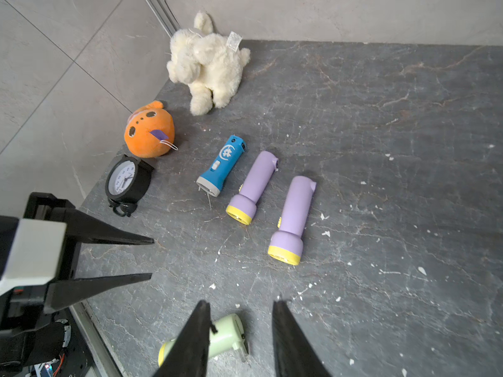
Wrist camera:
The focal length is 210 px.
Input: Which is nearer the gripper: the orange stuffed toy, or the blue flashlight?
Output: Go with the blue flashlight.
